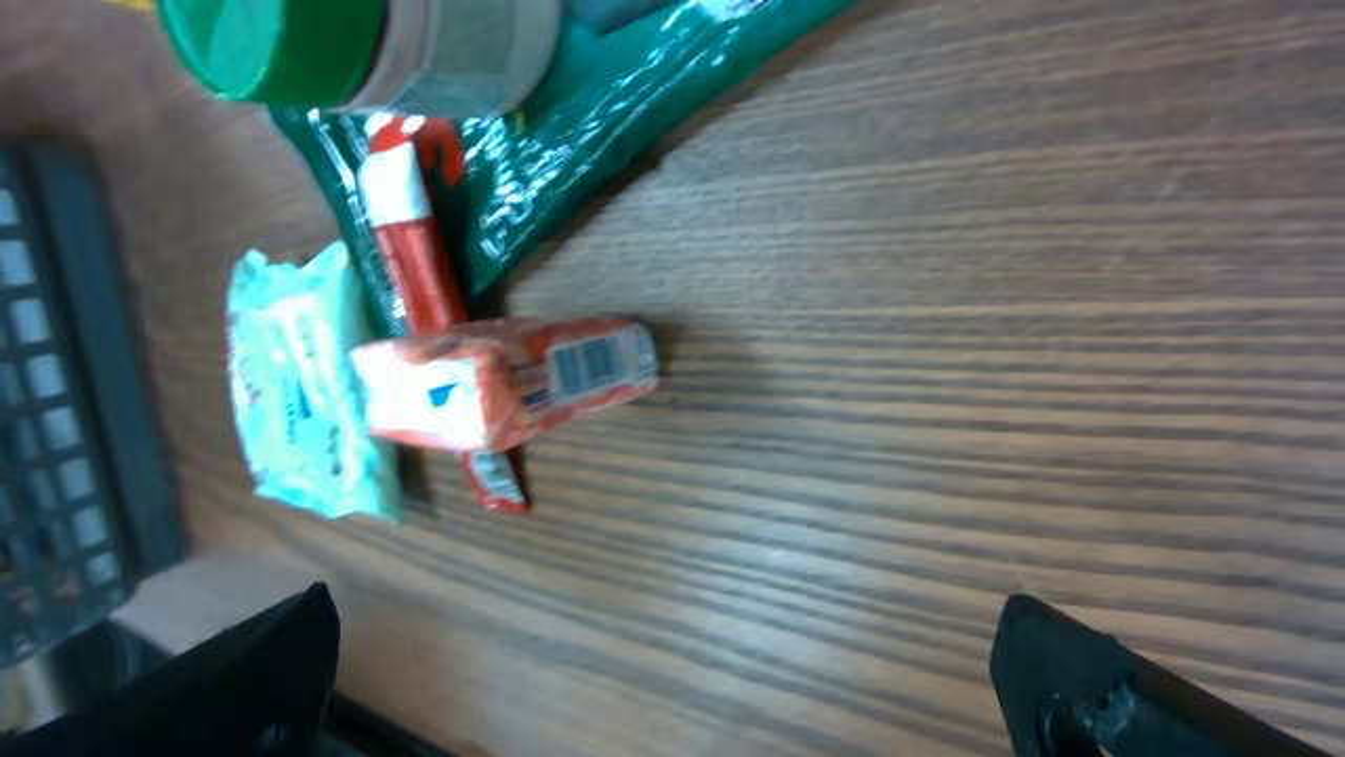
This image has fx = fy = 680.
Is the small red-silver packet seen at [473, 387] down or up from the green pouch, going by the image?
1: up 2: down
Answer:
2
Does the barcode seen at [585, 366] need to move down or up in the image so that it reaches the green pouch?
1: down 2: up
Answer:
2
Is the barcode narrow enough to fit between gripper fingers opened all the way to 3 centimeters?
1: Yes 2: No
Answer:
1
